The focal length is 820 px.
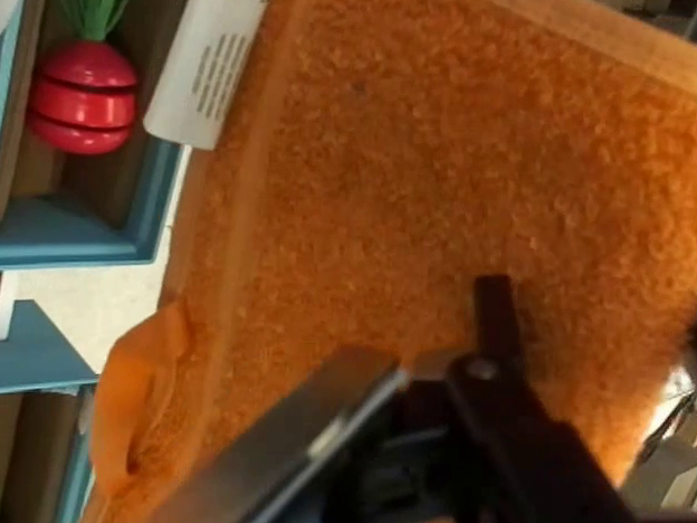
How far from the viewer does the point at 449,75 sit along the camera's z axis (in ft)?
0.548

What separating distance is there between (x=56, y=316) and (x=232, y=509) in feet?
1.776

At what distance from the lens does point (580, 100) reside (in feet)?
0.491

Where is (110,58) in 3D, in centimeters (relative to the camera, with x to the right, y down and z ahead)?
(-12.7, -11.1, 47.2)

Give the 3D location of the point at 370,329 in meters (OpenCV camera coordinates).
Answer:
(0.005, 0.015, 0.186)

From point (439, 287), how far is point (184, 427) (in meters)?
0.083

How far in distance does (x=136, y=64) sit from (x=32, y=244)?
114mm

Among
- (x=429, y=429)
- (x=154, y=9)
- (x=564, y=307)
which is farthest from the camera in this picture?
(x=154, y=9)

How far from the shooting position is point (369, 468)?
4.33 inches

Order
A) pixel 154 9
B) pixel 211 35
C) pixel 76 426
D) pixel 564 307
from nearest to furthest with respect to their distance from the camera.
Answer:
pixel 564 307
pixel 211 35
pixel 154 9
pixel 76 426

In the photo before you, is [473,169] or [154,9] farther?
[154,9]

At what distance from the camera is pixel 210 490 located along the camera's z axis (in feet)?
0.327

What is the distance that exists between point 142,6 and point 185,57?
0.309 metres

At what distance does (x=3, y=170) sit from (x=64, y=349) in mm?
155

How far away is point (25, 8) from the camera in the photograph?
1.405 ft

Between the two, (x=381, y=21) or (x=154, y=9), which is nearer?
(x=381, y=21)

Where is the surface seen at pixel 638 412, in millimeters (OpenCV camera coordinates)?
(56, 30, 154)

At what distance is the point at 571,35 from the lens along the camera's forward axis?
0.151 metres

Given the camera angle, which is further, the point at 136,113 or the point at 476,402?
the point at 136,113

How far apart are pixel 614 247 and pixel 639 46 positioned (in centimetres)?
3.7

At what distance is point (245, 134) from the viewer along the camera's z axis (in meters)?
0.202

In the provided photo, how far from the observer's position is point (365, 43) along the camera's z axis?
0.179 metres

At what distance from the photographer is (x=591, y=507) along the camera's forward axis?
0.089 m
